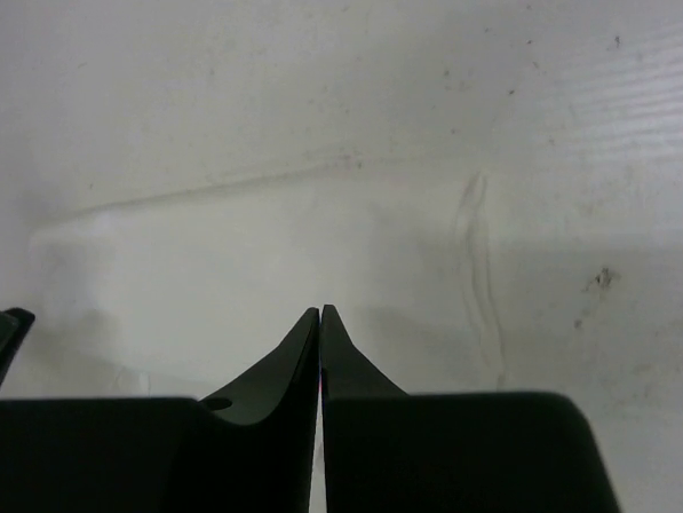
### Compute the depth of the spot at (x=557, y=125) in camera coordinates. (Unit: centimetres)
16.0

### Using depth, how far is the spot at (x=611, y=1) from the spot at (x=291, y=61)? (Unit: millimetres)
134

